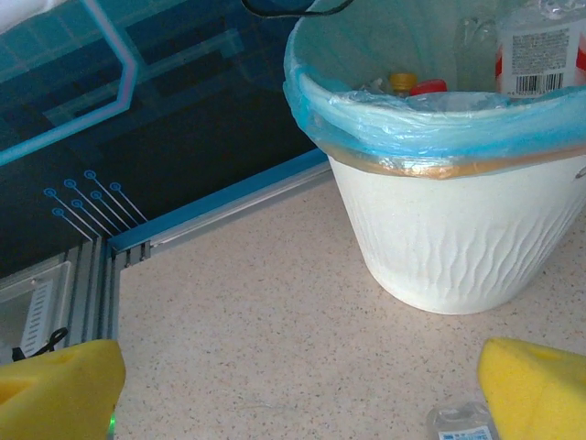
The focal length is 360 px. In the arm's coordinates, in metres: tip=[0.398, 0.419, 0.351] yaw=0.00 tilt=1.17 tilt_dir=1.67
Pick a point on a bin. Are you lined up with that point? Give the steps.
Bin: pixel (458, 229)
Where the gripper would land, going straight down: below the image
Gap right in the image ≈ 0.088 m
Gap up in the image ≈ 0.135 m
Image right, in the arm's axes = (cos(yaw), sin(yaw)) = (cos(0.00), sin(0.00)) = (1.000, 0.000)
Image up, in the arm's axes = (-sin(yaw), cos(yaw)) = (0.000, 1.000)
Move = gap right × image right + gap up × image up = 0.088 × (1.000, 0.000) + 0.135 × (0.000, 1.000) = (0.088, 0.135) m
Target = tip + move = (0.398, 0.419) + (0.088, 0.135) = (0.486, 0.554) m
Distance to move = √(0.088² + 0.135²) = 0.161 m
Lined up (within 0.02 m)? 0.161 ≥ 0.02, so no
